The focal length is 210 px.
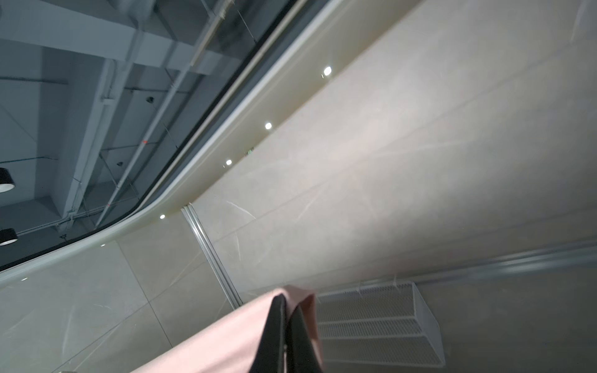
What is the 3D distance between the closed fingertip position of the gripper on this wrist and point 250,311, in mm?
32

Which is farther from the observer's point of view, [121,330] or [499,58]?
[121,330]

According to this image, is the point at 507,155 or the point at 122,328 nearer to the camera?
the point at 507,155

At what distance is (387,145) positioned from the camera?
1.583 feet

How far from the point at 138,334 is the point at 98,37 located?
207.7cm

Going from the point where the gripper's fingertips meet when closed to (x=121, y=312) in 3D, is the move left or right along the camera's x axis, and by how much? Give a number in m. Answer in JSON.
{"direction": "left", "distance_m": 0.543}

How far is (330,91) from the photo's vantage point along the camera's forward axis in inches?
20.35

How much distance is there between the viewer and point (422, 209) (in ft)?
1.583

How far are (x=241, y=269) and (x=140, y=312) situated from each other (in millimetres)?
364

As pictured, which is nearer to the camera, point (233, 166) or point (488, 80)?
point (488, 80)

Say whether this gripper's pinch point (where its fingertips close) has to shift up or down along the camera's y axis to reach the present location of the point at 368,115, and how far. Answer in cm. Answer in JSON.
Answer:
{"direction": "up", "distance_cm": 20.5}

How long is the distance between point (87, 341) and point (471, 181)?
1.071 metres

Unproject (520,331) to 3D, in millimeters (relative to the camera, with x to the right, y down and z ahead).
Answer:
(517, 299, 461)

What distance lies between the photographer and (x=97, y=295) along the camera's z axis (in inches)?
26.24

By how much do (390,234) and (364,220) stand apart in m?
0.070

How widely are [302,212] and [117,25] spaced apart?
211.4 cm

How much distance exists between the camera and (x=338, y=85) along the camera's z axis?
0.503 metres

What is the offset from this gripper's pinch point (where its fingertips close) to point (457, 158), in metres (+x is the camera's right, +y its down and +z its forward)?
(0.348, -0.105, 0.329)

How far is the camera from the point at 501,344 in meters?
0.487

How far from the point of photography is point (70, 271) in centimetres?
64.4

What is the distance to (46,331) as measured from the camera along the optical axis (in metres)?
0.568

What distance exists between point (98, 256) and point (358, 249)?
0.849 m

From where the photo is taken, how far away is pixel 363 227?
1.866ft

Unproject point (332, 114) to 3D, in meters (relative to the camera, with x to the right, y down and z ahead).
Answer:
(0.115, -0.171, 0.530)

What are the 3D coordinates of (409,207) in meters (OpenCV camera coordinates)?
(0.291, 0.047, 0.495)

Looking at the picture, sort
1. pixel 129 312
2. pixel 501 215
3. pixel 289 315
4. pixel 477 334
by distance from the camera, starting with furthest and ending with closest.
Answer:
pixel 129 312, pixel 477 334, pixel 501 215, pixel 289 315

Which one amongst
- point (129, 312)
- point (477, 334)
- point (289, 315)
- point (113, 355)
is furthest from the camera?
point (129, 312)
